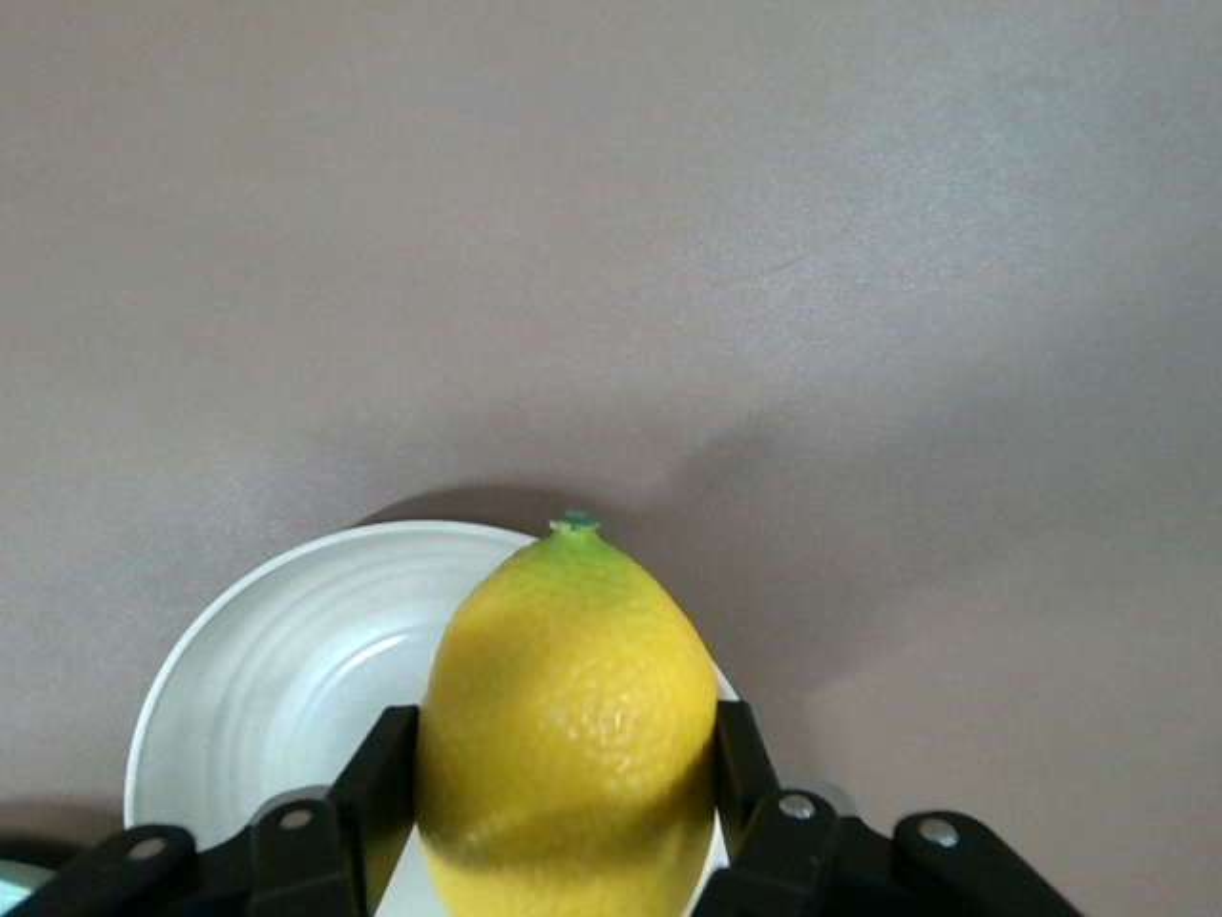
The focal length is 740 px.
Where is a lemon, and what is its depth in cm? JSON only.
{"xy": [569, 719], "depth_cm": 12.2}
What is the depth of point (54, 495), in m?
0.236
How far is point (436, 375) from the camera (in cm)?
22.3
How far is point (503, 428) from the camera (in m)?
0.224
